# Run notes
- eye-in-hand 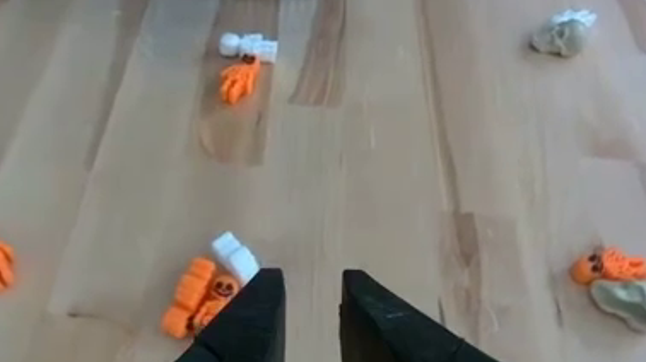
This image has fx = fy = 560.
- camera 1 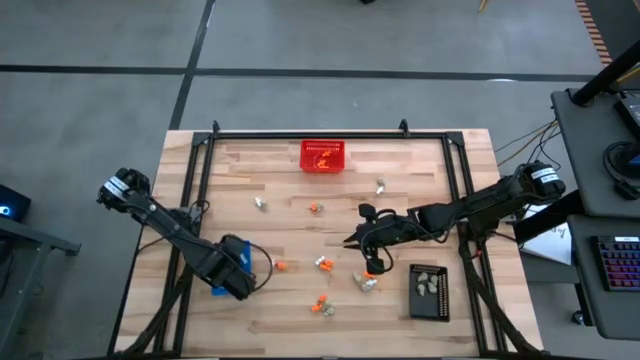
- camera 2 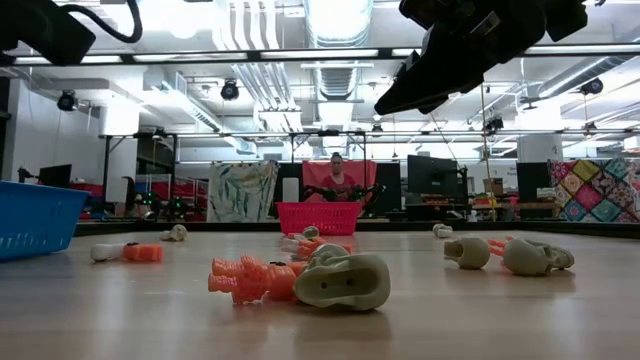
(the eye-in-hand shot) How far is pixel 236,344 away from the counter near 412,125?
Around 0.265 metres
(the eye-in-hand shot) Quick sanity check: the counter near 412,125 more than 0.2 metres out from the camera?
Yes
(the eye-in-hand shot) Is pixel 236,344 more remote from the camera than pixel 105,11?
No
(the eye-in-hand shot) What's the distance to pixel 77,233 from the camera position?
Around 0.254 metres
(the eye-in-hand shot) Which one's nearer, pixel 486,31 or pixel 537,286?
Pixel 537,286
